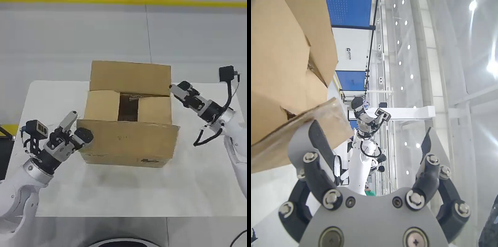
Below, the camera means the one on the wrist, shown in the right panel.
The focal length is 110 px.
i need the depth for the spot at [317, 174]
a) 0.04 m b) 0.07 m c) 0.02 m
b
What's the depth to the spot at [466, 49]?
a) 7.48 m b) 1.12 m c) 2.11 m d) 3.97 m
d
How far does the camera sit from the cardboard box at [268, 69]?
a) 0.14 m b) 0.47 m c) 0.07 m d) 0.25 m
a
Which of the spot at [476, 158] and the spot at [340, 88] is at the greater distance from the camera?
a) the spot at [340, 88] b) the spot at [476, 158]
a
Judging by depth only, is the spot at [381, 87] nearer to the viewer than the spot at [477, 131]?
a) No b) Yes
a
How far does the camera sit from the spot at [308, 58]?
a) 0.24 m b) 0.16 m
a
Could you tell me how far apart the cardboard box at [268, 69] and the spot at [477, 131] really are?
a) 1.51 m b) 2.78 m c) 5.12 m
c
